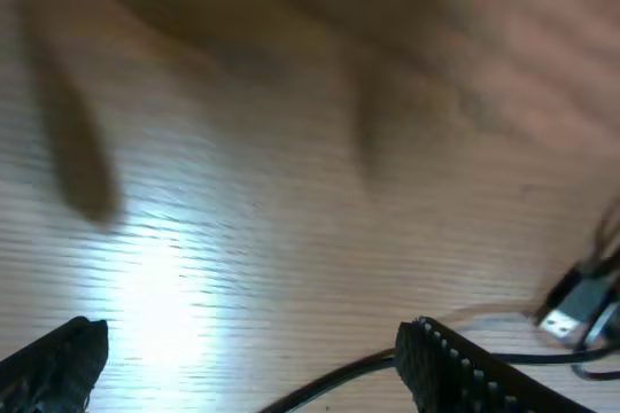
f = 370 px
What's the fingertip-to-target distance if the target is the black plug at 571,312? The gap is 18cm.
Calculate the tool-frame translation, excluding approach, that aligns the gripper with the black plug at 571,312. You'd move 16cm to the right and 5cm down.
